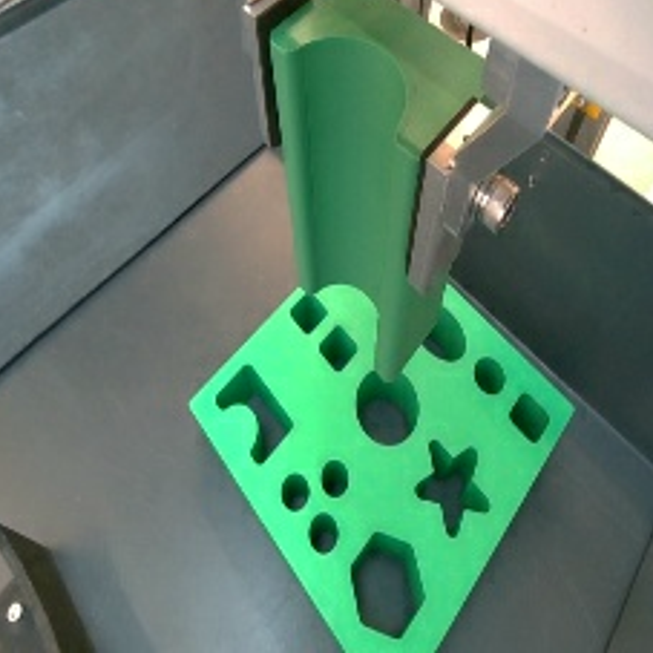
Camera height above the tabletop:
39.6 centimeters
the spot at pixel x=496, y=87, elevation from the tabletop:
33.3 centimeters
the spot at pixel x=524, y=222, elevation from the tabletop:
9.6 centimeters
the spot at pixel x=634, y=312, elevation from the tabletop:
9.5 centimeters
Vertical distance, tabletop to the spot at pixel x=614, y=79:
35.4 centimeters
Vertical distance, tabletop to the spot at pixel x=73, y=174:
6.2 centimeters
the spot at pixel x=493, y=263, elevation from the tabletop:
4.5 centimeters
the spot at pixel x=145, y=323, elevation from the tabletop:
0.0 centimeters
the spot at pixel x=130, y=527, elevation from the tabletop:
0.0 centimeters
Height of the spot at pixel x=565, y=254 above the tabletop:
9.7 centimeters
